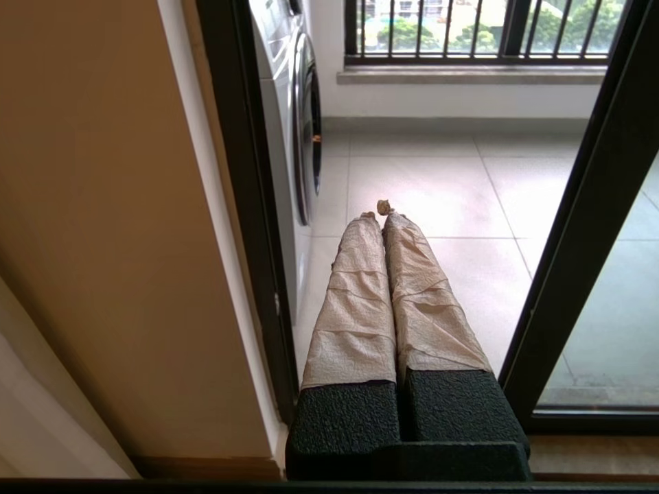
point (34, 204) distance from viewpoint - 55.0 centimeters
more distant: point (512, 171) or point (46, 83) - Point (512, 171)
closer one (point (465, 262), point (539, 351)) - Point (539, 351)
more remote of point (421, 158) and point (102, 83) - Point (421, 158)
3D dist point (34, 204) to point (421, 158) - 162.0 centimeters
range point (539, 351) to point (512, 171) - 123.8 centimeters
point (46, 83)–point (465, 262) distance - 127.1 centimeters
